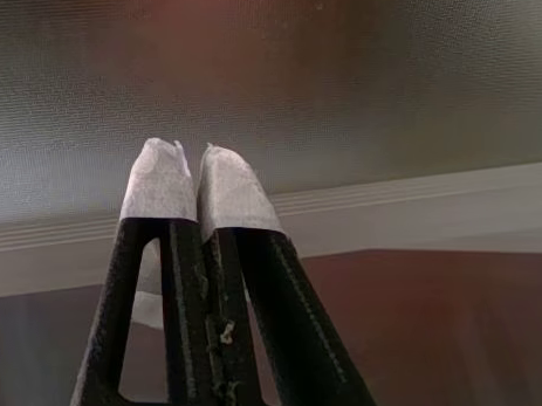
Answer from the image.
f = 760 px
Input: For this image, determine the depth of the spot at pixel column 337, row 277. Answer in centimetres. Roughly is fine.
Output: Around 44 centimetres.
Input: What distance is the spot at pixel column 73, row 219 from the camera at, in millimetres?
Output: Around 258 millimetres.
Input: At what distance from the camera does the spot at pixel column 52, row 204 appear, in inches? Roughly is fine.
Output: Around 10 inches.
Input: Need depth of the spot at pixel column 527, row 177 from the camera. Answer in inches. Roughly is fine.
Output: Around 12 inches.
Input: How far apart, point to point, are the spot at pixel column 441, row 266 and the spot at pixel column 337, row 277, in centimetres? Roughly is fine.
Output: Around 6 centimetres.
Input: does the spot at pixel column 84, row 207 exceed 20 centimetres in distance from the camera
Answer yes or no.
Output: Yes.
